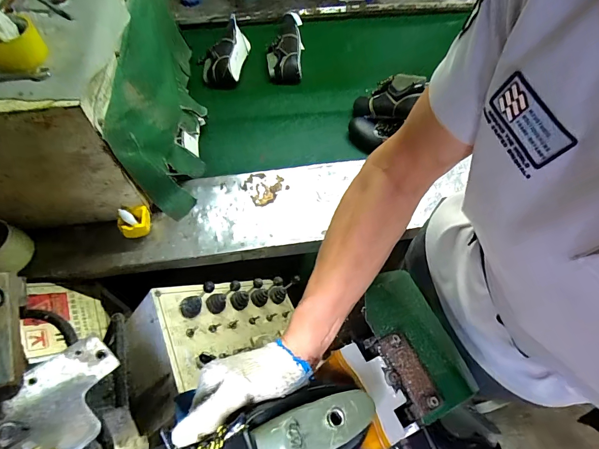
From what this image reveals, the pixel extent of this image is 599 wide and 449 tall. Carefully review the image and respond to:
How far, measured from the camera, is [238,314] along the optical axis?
75.0 centimetres

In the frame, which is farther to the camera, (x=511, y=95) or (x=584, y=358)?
(x=584, y=358)

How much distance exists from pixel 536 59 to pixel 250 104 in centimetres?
101.6

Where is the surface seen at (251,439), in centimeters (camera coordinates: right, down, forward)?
(-3.9, 17.4, 28.3)

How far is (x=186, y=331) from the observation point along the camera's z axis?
64.8cm

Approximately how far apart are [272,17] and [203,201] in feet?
2.83

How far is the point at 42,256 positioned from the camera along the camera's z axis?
32.06 inches

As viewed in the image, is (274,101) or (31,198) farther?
(274,101)

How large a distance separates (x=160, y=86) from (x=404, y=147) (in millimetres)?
776

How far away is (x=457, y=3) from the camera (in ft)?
4.57

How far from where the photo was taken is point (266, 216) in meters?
0.88

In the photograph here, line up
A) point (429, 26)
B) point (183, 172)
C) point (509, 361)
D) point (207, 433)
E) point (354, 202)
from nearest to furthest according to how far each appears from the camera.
point (207, 433), point (354, 202), point (509, 361), point (183, 172), point (429, 26)

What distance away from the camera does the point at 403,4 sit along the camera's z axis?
1342 millimetres

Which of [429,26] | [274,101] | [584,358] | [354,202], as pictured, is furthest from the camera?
[429,26]

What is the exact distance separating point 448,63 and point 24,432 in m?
0.43

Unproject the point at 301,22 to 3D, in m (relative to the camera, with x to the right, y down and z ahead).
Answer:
(0.007, -0.710, 1.221)

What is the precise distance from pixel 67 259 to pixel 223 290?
37.9cm

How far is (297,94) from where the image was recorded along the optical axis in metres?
1.19

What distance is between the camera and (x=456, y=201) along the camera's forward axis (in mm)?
592

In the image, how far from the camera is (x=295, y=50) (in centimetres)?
122.3

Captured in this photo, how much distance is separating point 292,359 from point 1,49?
0.69 meters

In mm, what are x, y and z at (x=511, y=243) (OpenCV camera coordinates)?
(175, 16, 285)

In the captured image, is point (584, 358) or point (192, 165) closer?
point (584, 358)
